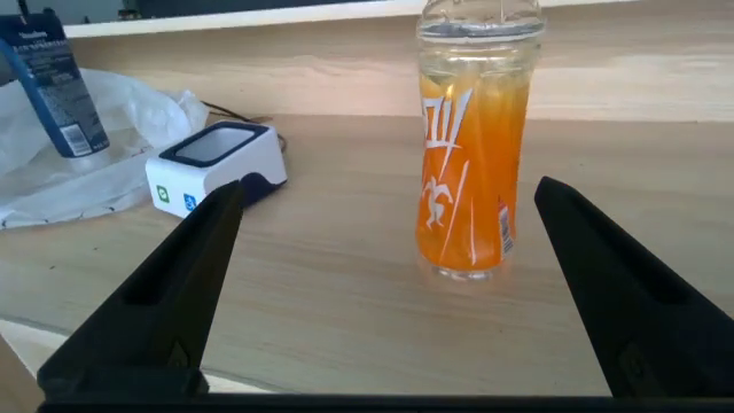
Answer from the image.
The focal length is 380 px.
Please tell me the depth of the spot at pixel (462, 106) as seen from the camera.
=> 20.1 cm
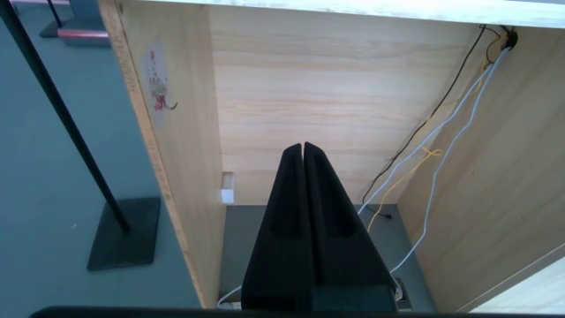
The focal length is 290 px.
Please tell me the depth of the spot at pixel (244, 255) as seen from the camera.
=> 106.2 cm
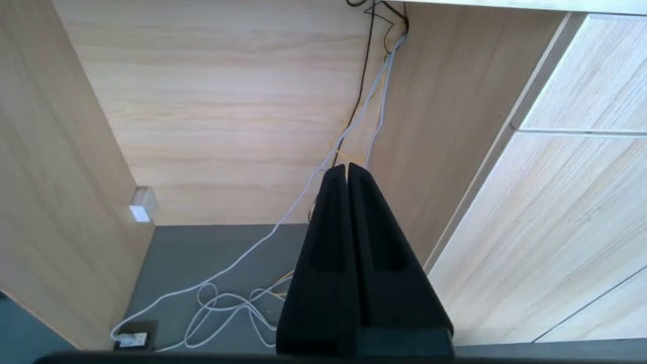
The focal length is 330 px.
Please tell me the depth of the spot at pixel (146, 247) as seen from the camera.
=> 111.3 cm
